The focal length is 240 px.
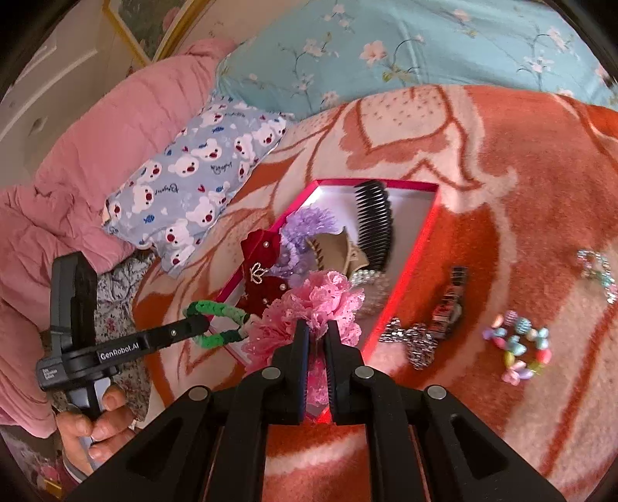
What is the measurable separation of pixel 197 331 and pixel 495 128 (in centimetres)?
51.4

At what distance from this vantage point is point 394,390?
65 mm

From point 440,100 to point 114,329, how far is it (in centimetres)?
106.7

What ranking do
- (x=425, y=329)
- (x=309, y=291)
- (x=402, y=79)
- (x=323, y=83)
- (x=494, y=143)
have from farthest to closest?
(x=323, y=83)
(x=402, y=79)
(x=494, y=143)
(x=425, y=329)
(x=309, y=291)

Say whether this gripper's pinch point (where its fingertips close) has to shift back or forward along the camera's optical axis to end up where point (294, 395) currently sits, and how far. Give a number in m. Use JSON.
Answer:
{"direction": "back", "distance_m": 0.060}

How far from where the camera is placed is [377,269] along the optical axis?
239 millimetres

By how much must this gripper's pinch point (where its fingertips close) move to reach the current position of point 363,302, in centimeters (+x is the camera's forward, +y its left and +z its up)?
(9.0, -4.6, 0.1)

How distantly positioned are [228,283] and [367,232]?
0.638 feet

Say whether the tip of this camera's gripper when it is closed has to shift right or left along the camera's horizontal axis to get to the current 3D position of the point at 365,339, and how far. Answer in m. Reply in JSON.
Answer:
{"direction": "right", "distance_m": 0.044}

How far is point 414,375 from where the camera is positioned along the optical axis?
6.83 inches

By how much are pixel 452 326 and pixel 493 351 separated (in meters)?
0.049

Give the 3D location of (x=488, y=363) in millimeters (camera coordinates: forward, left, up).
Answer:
(133, -132, -74)

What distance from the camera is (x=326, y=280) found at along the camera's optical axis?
5.36 inches

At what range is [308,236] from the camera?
299 millimetres

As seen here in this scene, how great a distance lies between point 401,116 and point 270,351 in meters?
0.481

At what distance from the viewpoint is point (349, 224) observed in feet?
1.028

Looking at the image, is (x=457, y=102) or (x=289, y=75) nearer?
(x=457, y=102)

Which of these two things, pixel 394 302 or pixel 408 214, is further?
pixel 408 214

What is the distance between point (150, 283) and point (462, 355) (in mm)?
667

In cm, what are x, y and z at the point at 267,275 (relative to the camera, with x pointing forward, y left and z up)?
(28.5, 5.5, -1.3)

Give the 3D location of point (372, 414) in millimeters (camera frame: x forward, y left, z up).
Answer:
(58, -17, -43)

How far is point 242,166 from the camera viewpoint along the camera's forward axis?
56.1 cm

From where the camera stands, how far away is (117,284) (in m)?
0.545

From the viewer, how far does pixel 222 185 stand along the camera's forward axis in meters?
0.525

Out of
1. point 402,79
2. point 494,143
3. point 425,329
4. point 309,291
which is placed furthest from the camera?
point 402,79

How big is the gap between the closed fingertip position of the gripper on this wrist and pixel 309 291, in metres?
0.022

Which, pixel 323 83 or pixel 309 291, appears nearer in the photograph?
pixel 309 291
